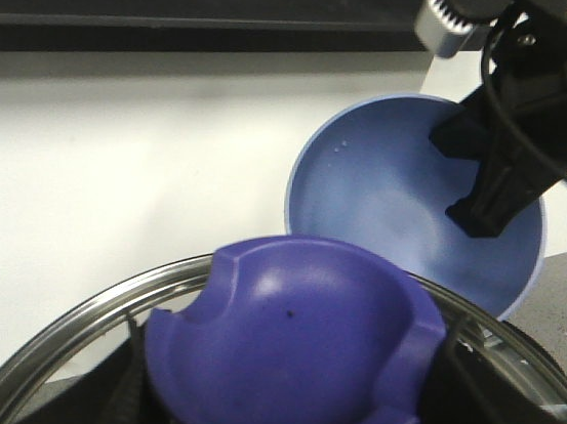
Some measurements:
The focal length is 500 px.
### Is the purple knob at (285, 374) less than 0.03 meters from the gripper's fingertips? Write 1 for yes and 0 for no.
1

